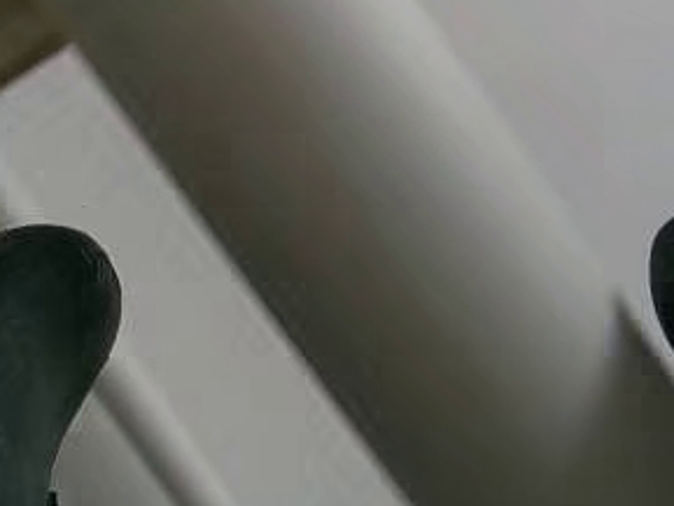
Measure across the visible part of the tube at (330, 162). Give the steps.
Actual size ≈ 2.7 cm
Edge pixels: (220, 241), (462, 70)
Size in pixels = √((462 - 220)² + (241 - 70)²) = 296 px
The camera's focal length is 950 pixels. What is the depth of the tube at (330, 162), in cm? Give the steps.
Depth = focal length · actual size / size in pixels = 950 · 2.7 / 296 = 8.7 cm
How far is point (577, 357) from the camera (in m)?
0.081
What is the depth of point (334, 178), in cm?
7.8
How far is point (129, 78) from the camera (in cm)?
8.1
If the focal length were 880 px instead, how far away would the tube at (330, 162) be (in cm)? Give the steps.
Depth = focal length · actual size / size in pixels = 880 · 2.7 / 296 = 8.0 cm
